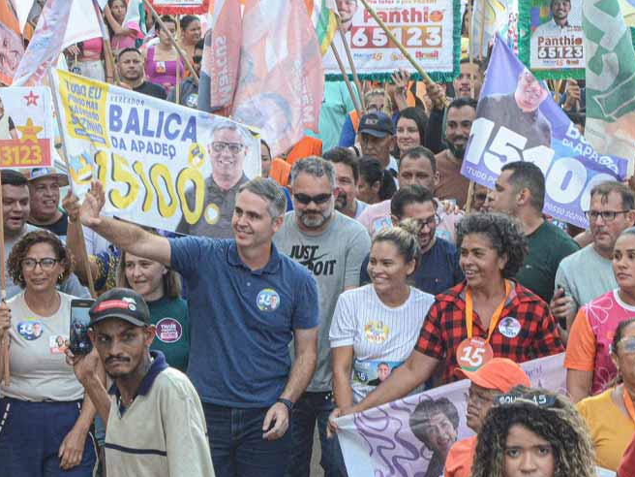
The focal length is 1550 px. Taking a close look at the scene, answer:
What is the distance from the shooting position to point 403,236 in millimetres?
7180

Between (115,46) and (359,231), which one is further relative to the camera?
(115,46)

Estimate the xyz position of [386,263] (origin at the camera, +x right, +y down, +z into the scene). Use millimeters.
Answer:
(318, 113, 7110)

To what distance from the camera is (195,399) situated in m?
5.78

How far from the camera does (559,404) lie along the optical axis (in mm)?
4799

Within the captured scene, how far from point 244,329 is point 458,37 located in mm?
5039

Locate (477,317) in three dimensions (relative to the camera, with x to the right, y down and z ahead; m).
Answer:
(0.71, 0.35, 6.84)

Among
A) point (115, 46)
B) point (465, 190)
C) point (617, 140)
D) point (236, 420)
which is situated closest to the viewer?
point (236, 420)

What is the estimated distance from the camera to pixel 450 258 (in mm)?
7967

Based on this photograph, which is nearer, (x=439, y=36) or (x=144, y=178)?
(x=144, y=178)

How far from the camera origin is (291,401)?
702 cm

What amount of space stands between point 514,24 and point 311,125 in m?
6.25

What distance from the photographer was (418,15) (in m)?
11.5

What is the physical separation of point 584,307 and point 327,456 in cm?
192

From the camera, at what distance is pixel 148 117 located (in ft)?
25.0

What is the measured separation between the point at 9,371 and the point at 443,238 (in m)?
2.34

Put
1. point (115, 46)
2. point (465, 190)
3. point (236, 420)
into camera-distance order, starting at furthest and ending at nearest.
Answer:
point (115, 46) → point (465, 190) → point (236, 420)

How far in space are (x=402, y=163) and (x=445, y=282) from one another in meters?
1.43

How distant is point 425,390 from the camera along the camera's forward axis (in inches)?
278

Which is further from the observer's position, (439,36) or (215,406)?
(439,36)

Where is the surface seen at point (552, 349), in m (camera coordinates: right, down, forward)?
(1.03, 0.49, 6.79)

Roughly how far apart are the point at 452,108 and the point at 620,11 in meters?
1.86

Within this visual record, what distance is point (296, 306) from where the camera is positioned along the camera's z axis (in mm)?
7115
